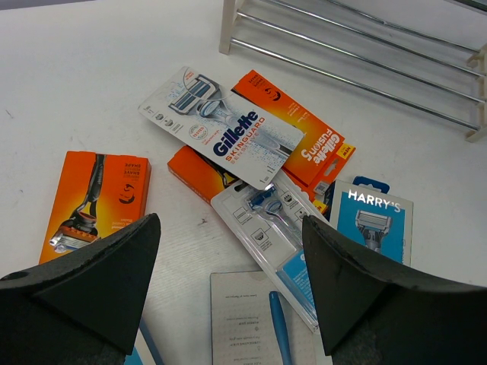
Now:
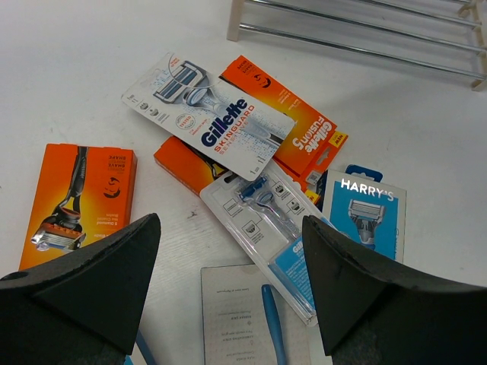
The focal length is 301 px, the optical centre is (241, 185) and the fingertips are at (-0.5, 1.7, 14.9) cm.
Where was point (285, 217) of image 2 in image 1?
[293, 225]
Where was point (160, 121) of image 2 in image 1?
[174, 131]
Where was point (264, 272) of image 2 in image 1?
[272, 279]
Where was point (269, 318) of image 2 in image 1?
[276, 324]
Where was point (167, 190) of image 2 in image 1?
[179, 197]
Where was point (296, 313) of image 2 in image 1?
[302, 320]
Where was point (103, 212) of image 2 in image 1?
[118, 217]
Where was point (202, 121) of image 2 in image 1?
[214, 131]
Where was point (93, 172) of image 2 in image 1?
[110, 178]
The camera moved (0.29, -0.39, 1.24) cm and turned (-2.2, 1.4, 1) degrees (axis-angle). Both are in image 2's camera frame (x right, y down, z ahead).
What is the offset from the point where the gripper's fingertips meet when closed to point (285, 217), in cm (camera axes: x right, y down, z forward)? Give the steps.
Same point in image 1: (293, 225)
Lens distortion: small
With the camera's turn undone = (293, 225) rotated by (2.2, -1.4, -1) degrees = (286, 212)
Shift in y = 212 - 217 = -5 px, too small to triangulate
Depth by eye ≈ 35.7 cm
Right of the camera = (x - centre x) · depth / focal length = (285 - 241) · 35.7 / 301 = 5.2 cm
Down from the camera = (y - centre y) · depth / focal length = (217 - 185) · 35.7 / 301 = 3.8 cm
From the fingertips = (right, down, depth) - fingertips = (5.2, 3.8, 35.7) - (-0.5, 1.7, 14.9) = (5.7, 2.1, 20.8) cm
Between the fingers? no
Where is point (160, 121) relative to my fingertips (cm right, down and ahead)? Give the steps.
Same point in image 1: (174, 131)
Lens distortion: small
With the camera's turn undone = (174, 131) rotated by (2.2, -1.4, -1) degrees = (165, 120)
Shift in x = 165 - 160 = 5 px, too small to triangulate
Depth by eye ≈ 36.1 cm
Right of the camera ≈ -9.9 cm
Down from the camera ≈ -7.8 cm
From the fingertips = (right, down, depth) - fingertips = (-9.9, -7.8, 36.1) - (-0.5, 1.7, 14.9) = (-9.4, -9.5, 21.2) cm
Between the fingers? no
